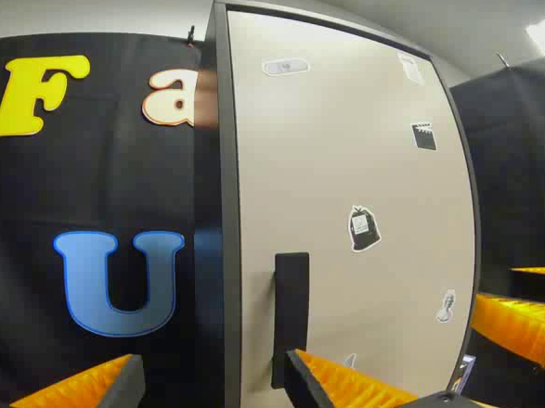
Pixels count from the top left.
distance from camera to the vertical handle: 0.236m
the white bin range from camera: Not in frame
